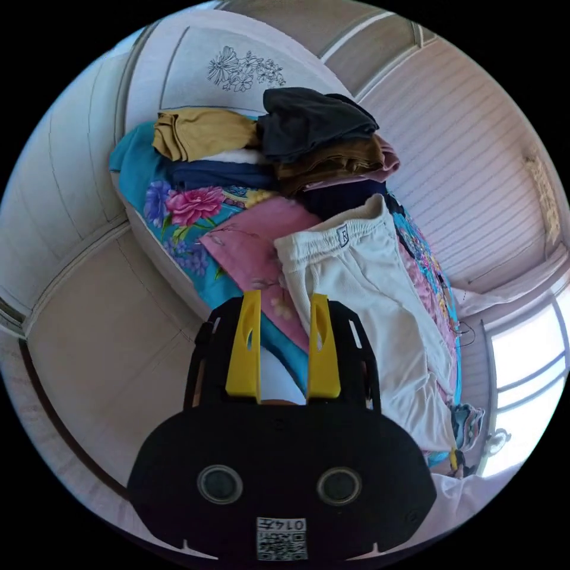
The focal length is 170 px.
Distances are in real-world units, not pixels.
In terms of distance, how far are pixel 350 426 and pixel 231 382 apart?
4.9cm

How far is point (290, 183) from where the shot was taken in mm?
356

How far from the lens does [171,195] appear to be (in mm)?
279

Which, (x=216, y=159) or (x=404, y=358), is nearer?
(x=216, y=159)

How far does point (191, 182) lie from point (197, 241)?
0.456 ft

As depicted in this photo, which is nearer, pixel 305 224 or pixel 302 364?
pixel 302 364

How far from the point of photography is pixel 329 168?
0.309 meters

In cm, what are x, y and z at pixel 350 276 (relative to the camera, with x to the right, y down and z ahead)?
(14.6, -3.5, 37.7)

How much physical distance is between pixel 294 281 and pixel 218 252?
14.8cm

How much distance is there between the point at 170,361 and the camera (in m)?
0.635

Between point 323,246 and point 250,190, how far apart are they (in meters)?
0.233

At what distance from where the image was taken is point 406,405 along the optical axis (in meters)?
0.383

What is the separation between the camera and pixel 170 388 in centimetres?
58.8

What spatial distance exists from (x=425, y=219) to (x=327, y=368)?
7.838 feet

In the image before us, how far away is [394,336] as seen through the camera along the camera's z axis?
1.240ft

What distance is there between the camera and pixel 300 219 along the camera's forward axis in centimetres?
39.0

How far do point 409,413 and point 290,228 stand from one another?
2.273 feet

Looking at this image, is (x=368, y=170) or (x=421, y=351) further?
(x=421, y=351)

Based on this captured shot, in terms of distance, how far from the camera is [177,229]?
289 millimetres

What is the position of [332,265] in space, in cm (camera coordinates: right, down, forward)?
(9.8, -5.8, 36.2)

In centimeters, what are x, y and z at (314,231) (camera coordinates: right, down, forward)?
(5.7, -12.7, 34.3)
